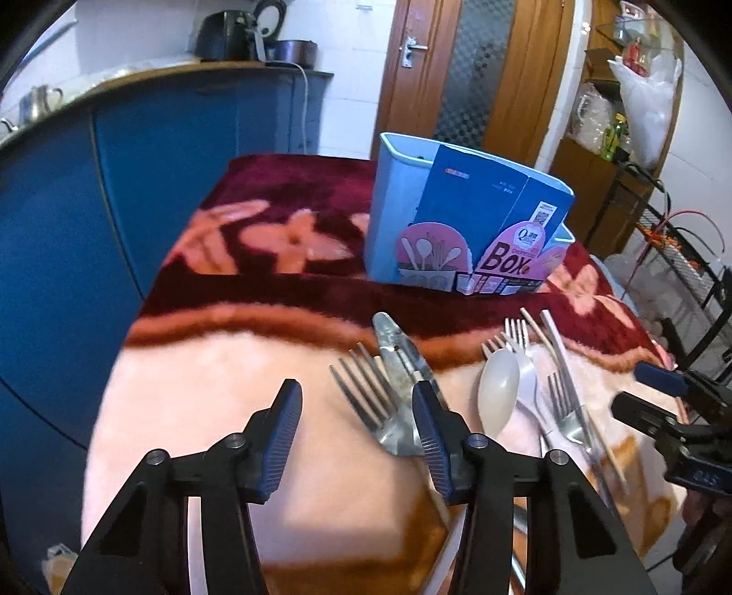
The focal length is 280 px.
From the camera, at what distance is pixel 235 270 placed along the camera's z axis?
231mm

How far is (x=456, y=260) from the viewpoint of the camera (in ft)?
0.619

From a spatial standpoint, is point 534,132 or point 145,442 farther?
point 534,132

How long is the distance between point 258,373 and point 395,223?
5.08 inches

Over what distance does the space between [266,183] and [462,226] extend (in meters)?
0.262

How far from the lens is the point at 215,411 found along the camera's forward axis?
130 mm

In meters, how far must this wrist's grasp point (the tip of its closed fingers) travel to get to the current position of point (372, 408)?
0.023

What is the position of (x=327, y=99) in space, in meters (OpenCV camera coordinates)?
(-0.170, -1.107, 1.154)

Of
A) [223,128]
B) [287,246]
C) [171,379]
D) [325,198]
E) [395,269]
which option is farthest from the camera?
[223,128]

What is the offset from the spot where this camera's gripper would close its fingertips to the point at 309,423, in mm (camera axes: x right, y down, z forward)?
(-25, 22, 5)

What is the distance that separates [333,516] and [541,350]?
0.187 meters

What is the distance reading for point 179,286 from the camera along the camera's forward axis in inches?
7.43

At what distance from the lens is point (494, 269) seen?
20.1 cm

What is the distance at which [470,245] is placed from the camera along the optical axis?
181 millimetres

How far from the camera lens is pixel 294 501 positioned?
10.7cm

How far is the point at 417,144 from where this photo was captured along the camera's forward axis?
0.618 feet

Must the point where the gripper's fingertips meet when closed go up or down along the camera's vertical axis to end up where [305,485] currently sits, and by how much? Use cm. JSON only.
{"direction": "down", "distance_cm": 4.6}

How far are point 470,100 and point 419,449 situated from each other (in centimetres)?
149.4

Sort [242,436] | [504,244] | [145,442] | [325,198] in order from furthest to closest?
[325,198] → [504,244] → [145,442] → [242,436]

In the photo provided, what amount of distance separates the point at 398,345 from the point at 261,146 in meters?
0.963

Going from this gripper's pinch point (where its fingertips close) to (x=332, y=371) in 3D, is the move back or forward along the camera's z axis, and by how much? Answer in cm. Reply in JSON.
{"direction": "forward", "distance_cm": 2.5}

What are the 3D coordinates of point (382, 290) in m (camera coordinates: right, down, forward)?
(0.016, -0.016, 0.208)

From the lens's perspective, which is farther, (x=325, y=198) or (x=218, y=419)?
(x=325, y=198)

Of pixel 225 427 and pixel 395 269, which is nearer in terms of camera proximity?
pixel 225 427

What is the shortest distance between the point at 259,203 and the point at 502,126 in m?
1.383

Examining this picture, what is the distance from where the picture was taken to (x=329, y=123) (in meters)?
1.254

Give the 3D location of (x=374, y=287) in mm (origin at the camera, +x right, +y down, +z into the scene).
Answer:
(11, -19, 210)
